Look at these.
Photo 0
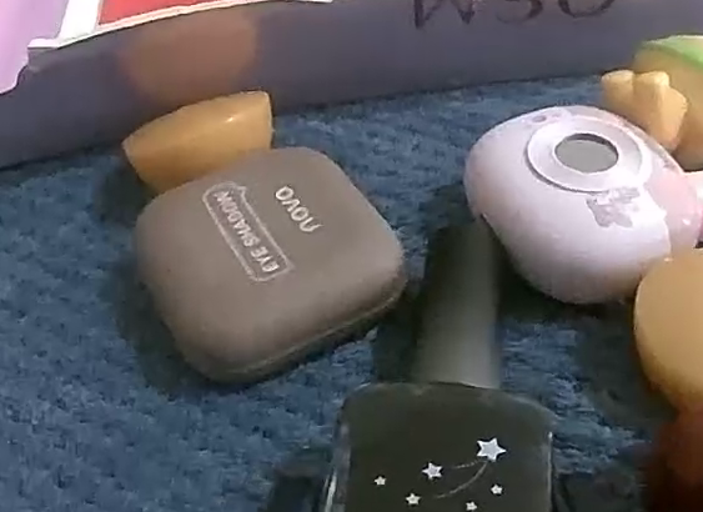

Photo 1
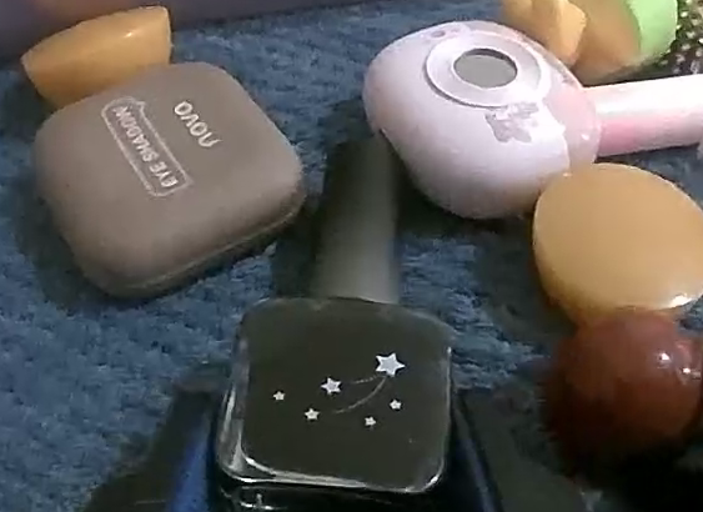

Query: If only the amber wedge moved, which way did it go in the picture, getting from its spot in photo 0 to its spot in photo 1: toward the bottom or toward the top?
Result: Toward the top
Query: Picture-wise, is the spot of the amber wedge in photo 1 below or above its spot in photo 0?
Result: Above
